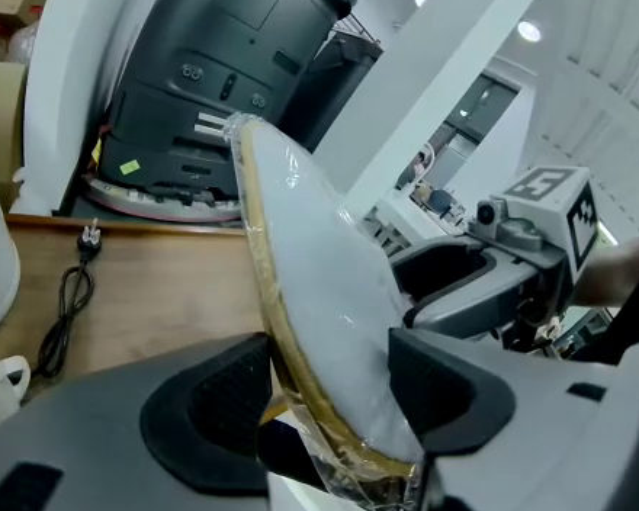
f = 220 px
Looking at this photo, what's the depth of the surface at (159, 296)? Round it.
Somewhere near 25 cm.
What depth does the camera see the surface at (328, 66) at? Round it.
It's 81 cm away.
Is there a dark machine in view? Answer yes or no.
yes
